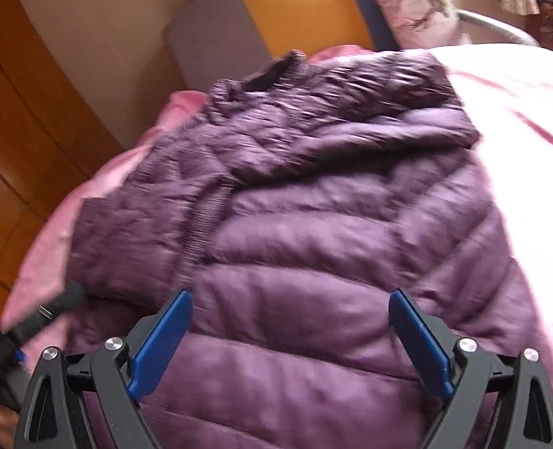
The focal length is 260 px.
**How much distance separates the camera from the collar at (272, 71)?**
13.2 inches from the camera.

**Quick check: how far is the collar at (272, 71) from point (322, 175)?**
Around 9.4 inches, point to point.

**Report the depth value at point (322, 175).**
Point (322, 175) sits about 7.7 inches away.

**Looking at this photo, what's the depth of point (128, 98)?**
Estimated at 46.1 inches.

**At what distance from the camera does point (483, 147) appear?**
Maybe 6.2 inches.

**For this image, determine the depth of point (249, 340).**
Estimated at 5.2 inches.

